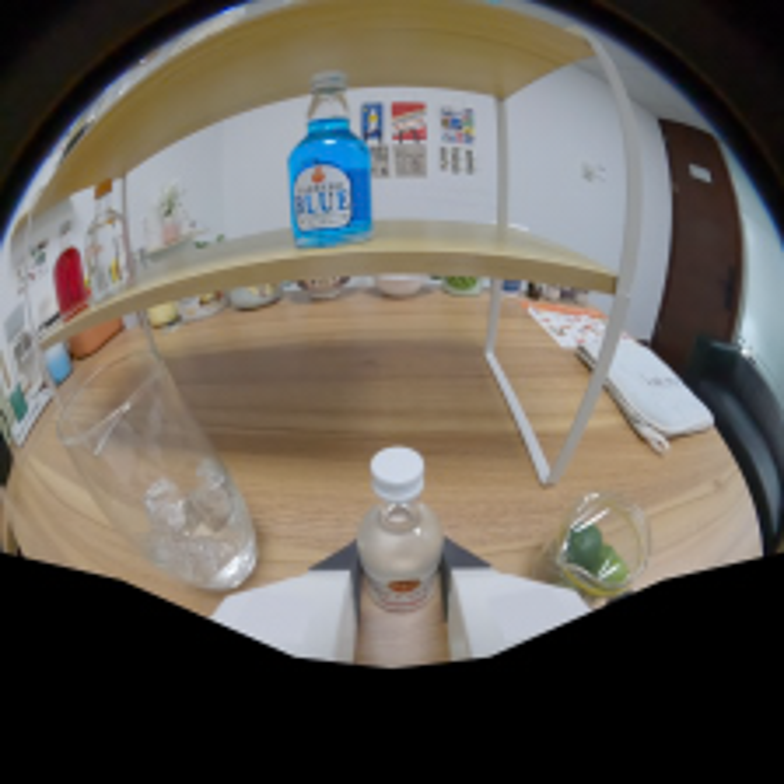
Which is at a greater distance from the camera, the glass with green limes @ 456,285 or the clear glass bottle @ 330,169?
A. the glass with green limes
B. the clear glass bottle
A.
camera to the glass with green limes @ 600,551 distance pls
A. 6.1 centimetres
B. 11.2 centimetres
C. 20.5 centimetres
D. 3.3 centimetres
B.
